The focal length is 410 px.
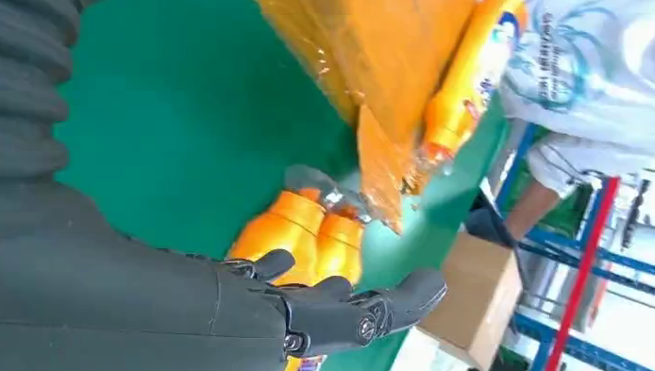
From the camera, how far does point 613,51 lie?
23.37 inches

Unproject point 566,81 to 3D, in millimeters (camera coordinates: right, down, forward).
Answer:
(402, -175, 664)

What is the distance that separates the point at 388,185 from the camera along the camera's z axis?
500 mm

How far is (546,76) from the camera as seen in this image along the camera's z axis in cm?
68.1

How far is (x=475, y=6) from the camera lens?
2.058 ft

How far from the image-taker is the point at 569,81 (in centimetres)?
66.2

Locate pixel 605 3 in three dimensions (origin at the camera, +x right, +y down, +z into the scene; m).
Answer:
(0.411, -0.269, 0.579)

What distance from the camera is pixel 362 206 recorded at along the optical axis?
45.3 centimetres

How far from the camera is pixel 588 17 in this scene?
0.598 metres

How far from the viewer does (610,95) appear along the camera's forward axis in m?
0.636

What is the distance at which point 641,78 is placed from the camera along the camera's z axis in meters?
0.588
